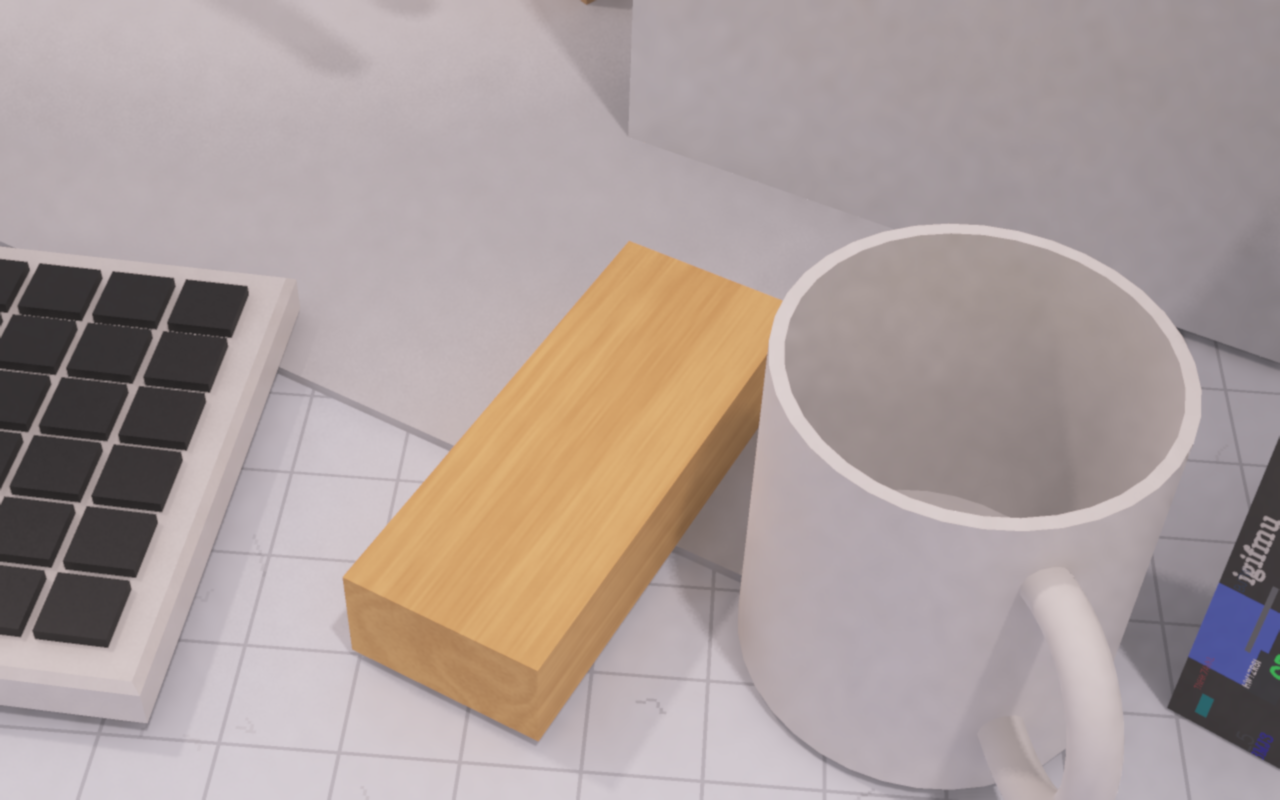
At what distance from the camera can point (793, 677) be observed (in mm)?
389

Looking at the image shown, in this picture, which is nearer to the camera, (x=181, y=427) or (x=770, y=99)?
(x=181, y=427)

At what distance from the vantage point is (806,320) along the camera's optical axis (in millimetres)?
380

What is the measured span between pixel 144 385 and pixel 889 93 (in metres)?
0.204

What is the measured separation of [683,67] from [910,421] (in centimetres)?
14.0

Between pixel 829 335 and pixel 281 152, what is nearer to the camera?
pixel 829 335

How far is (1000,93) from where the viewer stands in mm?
471

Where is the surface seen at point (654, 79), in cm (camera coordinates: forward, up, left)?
(52.2, 9.0, -0.4)

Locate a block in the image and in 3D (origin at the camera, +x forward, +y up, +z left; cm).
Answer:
(567, 491), at (41.2, -2.0, 1.6)

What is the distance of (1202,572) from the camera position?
43.9 cm

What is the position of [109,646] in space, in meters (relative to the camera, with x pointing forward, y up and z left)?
(0.393, -0.052, 0.112)

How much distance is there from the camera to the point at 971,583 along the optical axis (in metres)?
0.342

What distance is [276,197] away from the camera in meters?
0.517

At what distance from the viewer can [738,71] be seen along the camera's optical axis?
50.6cm

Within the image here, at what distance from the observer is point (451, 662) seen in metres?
0.393

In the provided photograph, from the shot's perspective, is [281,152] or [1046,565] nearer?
[1046,565]

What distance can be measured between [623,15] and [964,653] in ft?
0.954

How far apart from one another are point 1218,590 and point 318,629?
0.195 meters
